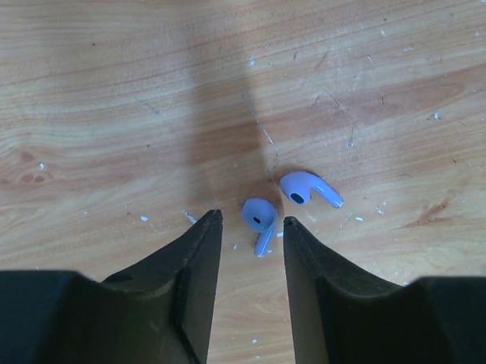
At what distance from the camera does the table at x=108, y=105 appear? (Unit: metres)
Its depth is about 0.137 m.
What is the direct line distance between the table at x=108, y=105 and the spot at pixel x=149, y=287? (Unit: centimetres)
Straight line: 9.7 cm.
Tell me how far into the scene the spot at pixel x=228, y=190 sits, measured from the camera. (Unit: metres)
Depth: 0.153 m.
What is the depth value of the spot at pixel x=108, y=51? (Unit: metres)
Around 0.128 m.
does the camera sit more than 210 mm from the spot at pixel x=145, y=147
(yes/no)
no
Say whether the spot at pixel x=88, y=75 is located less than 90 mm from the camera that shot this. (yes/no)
no
